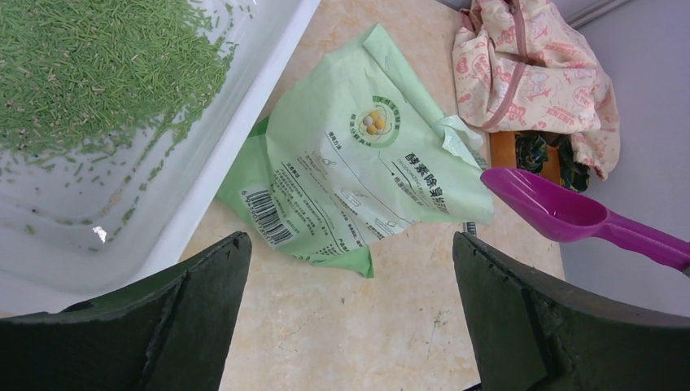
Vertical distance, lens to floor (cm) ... 39.0
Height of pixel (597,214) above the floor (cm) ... 25.5
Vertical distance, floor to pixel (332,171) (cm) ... 13.5
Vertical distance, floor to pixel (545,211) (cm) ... 21.8
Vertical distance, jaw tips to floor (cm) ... 26.7
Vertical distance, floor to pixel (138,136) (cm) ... 0.0
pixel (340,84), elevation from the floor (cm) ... 16.2
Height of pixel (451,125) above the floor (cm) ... 19.6
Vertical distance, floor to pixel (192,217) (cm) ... 14.2
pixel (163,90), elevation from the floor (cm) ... 0.0
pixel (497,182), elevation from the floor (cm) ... 18.3
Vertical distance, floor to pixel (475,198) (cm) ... 18.7
